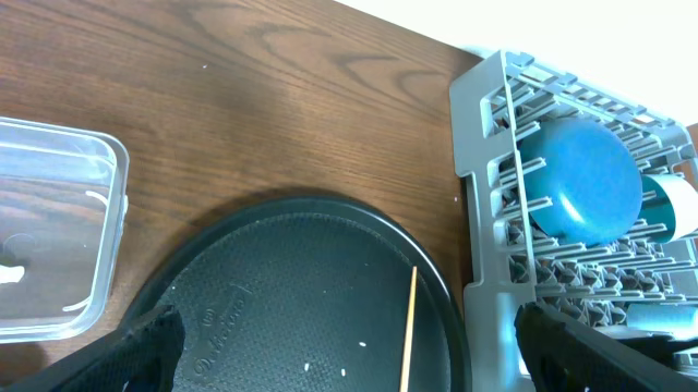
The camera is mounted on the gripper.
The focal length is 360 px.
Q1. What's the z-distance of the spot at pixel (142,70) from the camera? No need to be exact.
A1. 0.36 m.

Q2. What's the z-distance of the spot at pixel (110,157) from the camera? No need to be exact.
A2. 0.24 m.

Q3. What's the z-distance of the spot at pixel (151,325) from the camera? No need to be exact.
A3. 0.08 m.

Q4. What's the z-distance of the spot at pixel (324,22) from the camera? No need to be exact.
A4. 0.48 m.

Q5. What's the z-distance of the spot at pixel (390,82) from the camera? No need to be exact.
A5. 0.51 m.

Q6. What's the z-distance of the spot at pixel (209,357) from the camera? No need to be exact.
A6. 0.31 m.

